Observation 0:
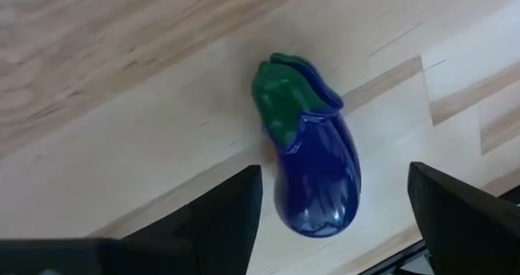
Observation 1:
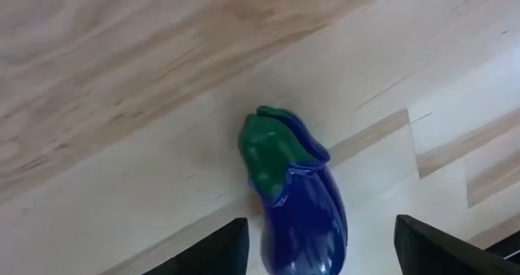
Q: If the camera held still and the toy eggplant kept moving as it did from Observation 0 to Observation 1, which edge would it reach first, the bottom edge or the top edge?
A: The bottom edge
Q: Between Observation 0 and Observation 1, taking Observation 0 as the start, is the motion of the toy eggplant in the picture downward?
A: Yes
